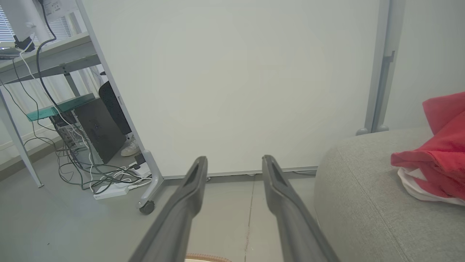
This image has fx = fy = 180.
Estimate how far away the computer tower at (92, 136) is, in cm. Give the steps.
True span ~ 44.8 cm
Edges: (74, 108), (108, 160)
Span in pixels = sqrt((108 - 74)**2 + (160 - 108)**2) = 62 px
Distance from the camera = focal length * true span / span in pixels = 180 * 44.8 / 62 = 130.1 cm
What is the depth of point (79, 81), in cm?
151.4
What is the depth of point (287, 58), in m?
0.585
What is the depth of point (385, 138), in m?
0.376
